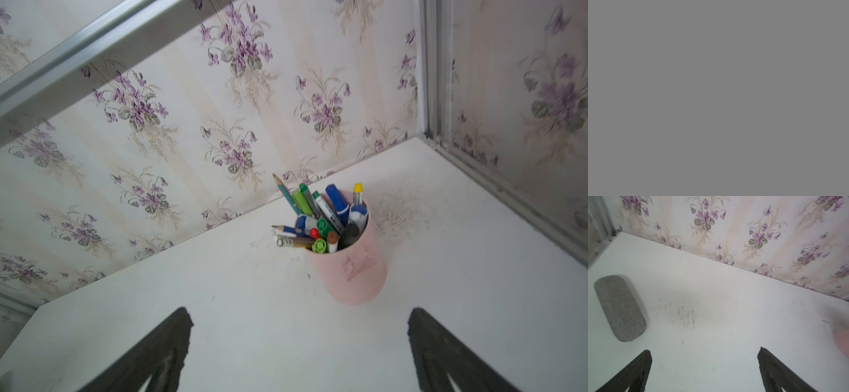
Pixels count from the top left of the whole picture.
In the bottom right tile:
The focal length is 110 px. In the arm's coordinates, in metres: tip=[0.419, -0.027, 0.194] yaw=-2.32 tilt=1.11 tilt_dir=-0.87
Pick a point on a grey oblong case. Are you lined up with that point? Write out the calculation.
Grey oblong case: at (619, 307)
Where the gripper would land, going straight down: (685, 368)
Error right in the image ≈ -0.163 m
Error up in the image ≈ 0.105 m
Image right, in the arm's axes = (cos(yaw), sin(yaw)) = (cos(-2.32), sin(-2.32)) = (-0.681, -0.732)
Image up, in the arm's axes = (-sin(yaw), cos(yaw)) = (0.732, -0.681)
Move = error right × image right + error up × image up = -0.163 × (-0.681, -0.732) + 0.105 × (0.732, -0.681) = (0.188, 0.048) m
Target = tip + move = (0.419, -0.027) + (0.188, 0.048) = (0.607, 0.021) m
Length of the move = √(0.188² + 0.048²) = 0.194 m
Lined up (within 0.02 m)? 0.194 ≥ 0.02, so no
